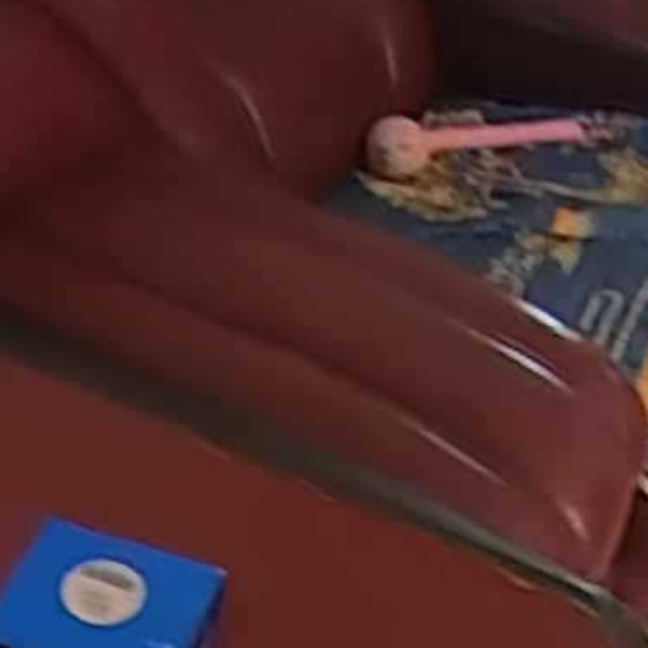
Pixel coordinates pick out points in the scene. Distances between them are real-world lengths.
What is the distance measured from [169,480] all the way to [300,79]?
3.750 ft

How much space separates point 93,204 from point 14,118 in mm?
113

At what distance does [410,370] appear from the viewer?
115.9 centimetres

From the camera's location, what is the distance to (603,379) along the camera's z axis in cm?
127.2

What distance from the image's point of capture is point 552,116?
1.884 metres

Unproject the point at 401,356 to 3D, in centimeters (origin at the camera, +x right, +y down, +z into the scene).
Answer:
(6.8, 2.8, 116.6)

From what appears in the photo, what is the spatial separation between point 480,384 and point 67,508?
504mm

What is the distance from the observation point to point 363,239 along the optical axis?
1.298m

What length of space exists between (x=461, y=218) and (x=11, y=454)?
993 millimetres

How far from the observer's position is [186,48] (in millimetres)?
1471

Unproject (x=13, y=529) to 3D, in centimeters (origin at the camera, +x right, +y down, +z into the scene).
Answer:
(-18.5, 12.2, 77.7)

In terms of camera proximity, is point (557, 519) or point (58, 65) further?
point (58, 65)

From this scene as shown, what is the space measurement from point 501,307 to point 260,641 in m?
0.588

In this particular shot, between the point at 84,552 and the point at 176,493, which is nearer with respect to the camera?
the point at 84,552

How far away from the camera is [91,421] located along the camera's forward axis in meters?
0.778

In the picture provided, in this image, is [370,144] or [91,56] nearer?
[91,56]

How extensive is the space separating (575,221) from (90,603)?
4.011 feet

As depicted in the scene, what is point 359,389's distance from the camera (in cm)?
113.3

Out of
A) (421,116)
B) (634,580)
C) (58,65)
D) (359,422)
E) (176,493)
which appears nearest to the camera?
(176,493)

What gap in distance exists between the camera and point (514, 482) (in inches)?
45.11

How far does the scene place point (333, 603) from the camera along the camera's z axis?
2.475 ft

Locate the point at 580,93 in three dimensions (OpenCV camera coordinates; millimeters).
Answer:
(372, -335, 1930)

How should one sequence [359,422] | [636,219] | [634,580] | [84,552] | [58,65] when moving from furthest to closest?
[636,219]
[634,580]
[58,65]
[359,422]
[84,552]
